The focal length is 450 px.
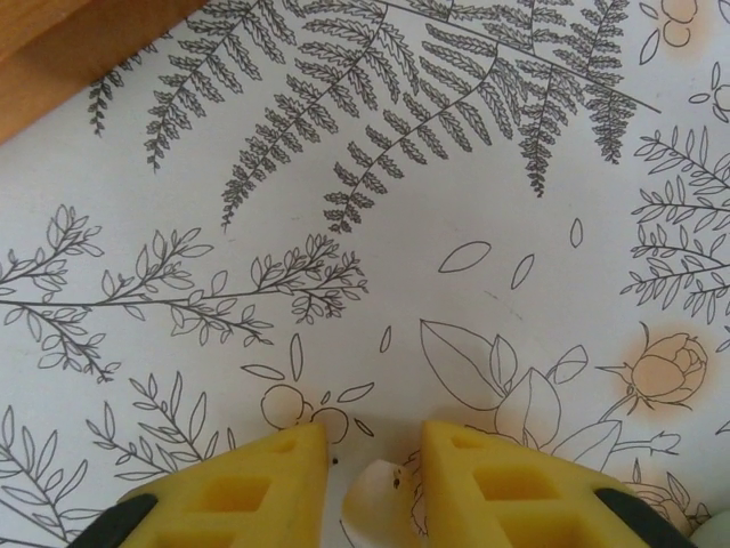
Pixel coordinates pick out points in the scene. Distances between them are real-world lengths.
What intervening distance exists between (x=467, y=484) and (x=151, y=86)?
9.3 centimetres

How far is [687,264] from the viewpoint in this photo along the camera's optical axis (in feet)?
0.338

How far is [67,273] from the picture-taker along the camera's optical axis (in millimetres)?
88

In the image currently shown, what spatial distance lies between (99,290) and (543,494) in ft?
0.291

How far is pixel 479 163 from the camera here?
3.81 inches

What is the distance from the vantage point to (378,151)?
94mm

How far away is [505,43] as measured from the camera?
0.317 ft

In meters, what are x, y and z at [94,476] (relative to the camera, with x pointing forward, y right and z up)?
(0.089, -0.056, -0.041)

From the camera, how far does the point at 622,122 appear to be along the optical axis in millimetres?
100

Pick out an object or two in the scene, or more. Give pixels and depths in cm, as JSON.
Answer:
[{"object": "whitish earbud", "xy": [378, 508], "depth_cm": 9.5}]

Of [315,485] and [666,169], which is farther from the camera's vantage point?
[666,169]

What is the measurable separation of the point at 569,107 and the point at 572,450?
77 millimetres

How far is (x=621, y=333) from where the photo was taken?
102mm

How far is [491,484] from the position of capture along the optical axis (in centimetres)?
7.2

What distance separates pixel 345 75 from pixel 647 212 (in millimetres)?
75

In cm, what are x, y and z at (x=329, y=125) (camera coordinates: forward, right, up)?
(9.3, -0.8, 3.1)

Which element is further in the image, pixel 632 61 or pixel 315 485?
pixel 632 61
